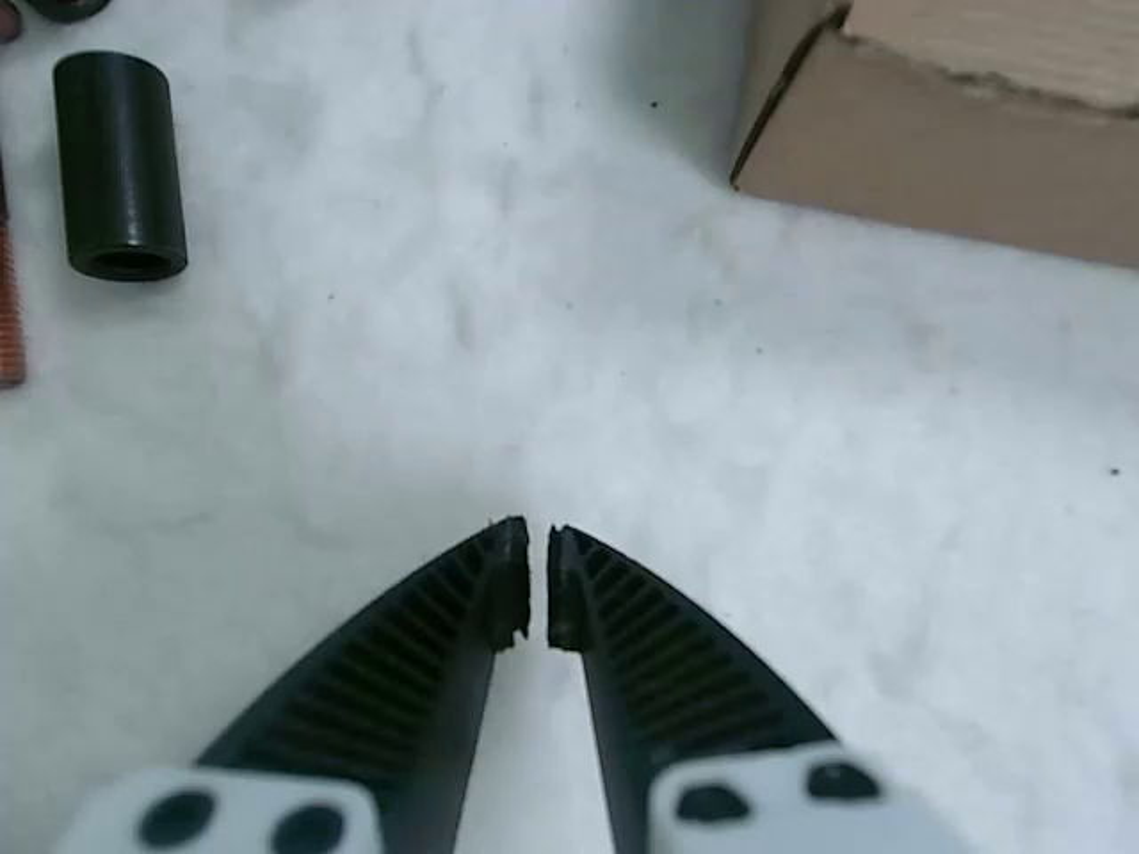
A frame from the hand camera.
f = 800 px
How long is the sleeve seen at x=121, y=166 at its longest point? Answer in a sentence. Based on the photo, the length of the sleeve seen at x=121, y=166 is estimated at 3.9 cm.
